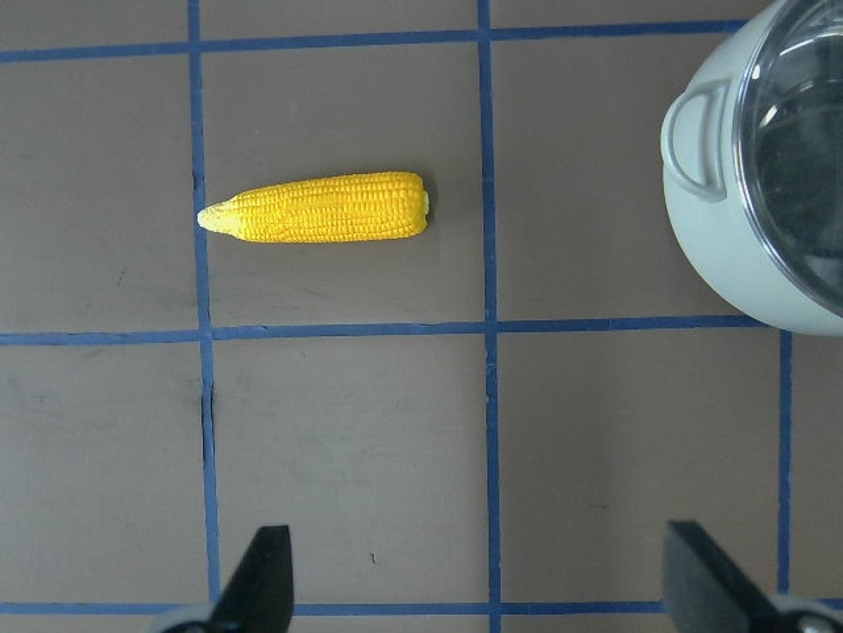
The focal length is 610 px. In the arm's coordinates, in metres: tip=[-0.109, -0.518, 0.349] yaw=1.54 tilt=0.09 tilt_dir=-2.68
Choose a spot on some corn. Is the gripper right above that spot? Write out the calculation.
Corn: pixel (361, 207)
Going straight down, the gripper lands at: (458, 376)
Offset right in the image ~ -0.072 m
Offset up in the image ~ 0.134 m
Image right, in the arm's axes = (cos(yaw), sin(yaw)) = (cos(1.54), sin(1.54)) = (0.031, 1.000)
Image up, in the arm's axes = (-sin(yaw), cos(yaw)) = (-1.000, 0.031)
Move = offset right * image right + offset up * image up = -0.072 * (0.031, 1.000) + 0.134 * (-1.000, 0.031) = (-0.136, -0.068) m
New position = tip + move = (-0.109, -0.518) + (-0.136, -0.068) = (-0.245, -0.586) m
Length of the move = sqrt((-0.136)**2 + (-0.068)**2) = 0.152 m
Lined up (within 0.02 m)? 0.152 >= 0.02, so no
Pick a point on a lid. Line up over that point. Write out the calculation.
Lid: pixel (788, 118)
Going straight down, the gripper lands at: (458, 376)
Offset right in the image ~ 0.243 m
Offset up in the image ~ 0.193 m
Image right, in the arm's axes = (cos(yaw), sin(yaw)) = (cos(1.54), sin(1.54)) = (0.031, 1.000)
Image up, in the arm's axes = (-sin(yaw), cos(yaw)) = (-1.000, 0.031)
Move = offset right * image right + offset up * image up = 0.243 * (0.031, 1.000) + 0.193 * (-1.000, 0.031) = (-0.185, 0.249) m
New position = tip + move = (-0.109, -0.518) + (-0.185, 0.249) = (-0.294, -0.269) m
Length of the move = sqrt((-0.185)**2 + 0.249**2) = 0.310 m
Lined up before the move (within 0.02 m)? 0.310 >= 0.02, so no
